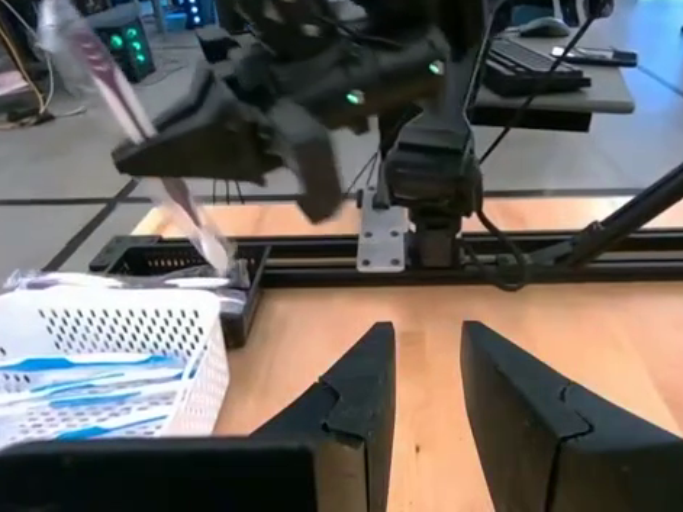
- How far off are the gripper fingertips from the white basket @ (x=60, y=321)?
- 0.390 m
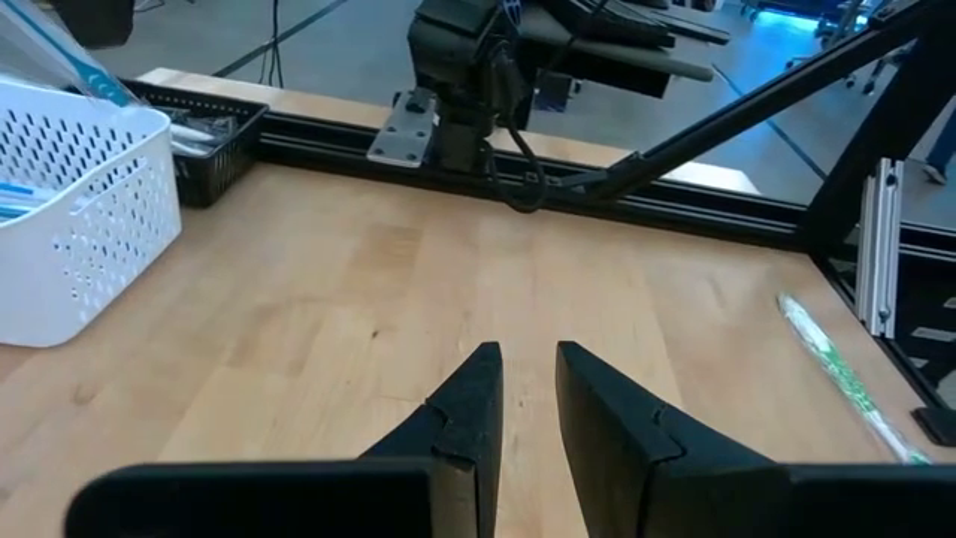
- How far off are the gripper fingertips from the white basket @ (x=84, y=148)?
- 0.368 m
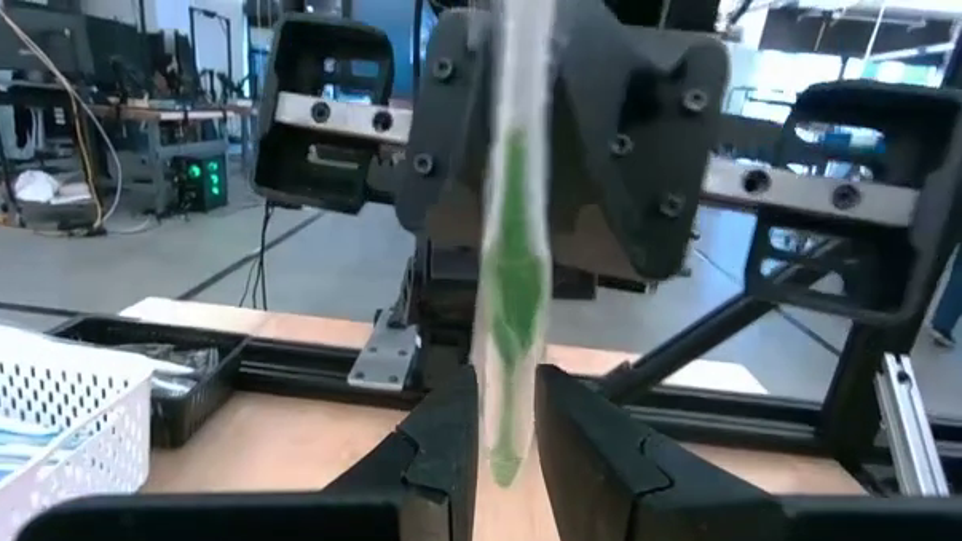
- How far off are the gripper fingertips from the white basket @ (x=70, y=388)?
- 0.357 m
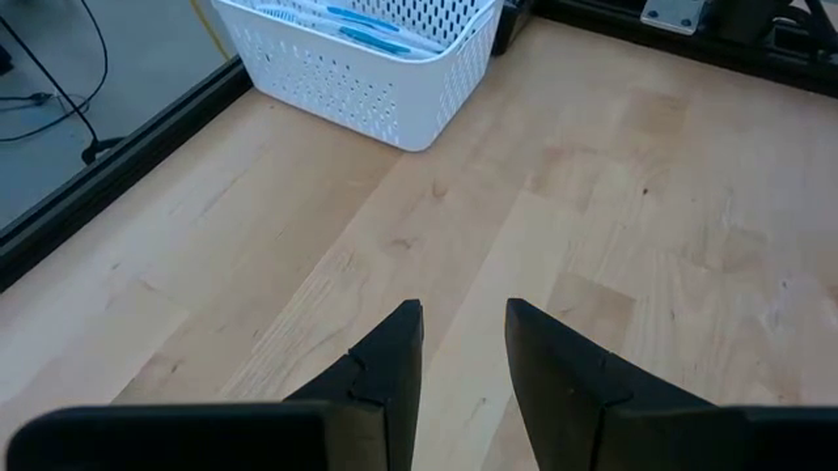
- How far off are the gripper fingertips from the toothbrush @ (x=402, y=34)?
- 0.312 m
